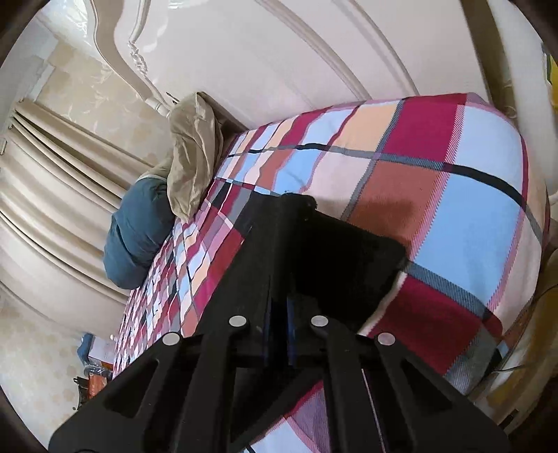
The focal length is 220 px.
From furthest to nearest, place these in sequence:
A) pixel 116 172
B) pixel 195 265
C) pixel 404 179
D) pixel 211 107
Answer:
pixel 116 172, pixel 211 107, pixel 195 265, pixel 404 179

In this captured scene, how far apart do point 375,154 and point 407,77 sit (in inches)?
4.03

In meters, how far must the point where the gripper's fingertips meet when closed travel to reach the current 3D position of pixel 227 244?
0.185

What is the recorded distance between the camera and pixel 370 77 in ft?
0.589

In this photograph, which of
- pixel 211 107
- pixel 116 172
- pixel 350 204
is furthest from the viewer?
pixel 116 172

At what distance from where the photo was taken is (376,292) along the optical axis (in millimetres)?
110

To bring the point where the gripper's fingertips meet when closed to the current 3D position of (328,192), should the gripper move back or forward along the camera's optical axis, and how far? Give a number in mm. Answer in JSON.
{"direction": "forward", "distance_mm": 51}

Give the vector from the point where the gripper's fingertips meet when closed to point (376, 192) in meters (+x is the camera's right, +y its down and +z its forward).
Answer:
(0.069, -0.060, 0.014)

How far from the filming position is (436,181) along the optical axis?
10.8 centimetres

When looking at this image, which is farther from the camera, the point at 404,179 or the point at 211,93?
the point at 211,93

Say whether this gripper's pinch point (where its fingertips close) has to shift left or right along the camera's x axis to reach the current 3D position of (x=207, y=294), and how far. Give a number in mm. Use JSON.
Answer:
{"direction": "left", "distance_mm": 104}

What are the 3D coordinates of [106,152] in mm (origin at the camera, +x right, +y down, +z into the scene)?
(-1355, -568, 1195)

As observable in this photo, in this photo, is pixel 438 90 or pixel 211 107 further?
pixel 211 107

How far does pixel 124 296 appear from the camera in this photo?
151.0cm

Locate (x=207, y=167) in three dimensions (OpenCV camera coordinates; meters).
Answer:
(-0.209, -0.165, 0.582)

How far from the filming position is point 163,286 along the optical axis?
566 millimetres

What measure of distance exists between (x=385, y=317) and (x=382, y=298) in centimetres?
1.2

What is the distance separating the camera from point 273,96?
337mm

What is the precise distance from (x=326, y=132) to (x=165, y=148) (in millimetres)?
1625

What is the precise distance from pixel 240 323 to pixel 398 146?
161mm

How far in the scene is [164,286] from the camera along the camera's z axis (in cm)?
55.6

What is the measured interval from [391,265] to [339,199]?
0.244ft

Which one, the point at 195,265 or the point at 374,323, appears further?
the point at 195,265

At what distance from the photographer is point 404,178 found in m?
0.128

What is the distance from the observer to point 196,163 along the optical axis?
22.35 inches

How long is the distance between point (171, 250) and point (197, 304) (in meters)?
0.450

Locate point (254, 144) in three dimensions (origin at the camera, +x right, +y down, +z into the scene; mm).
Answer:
(-52, -167, 422)
